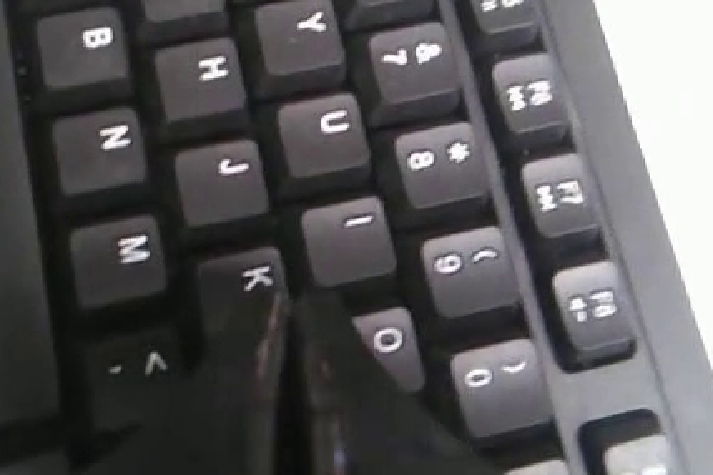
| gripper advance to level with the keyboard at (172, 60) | 4.0 centimeters |
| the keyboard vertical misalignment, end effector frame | 4.1 centimeters up |
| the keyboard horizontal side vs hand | left |
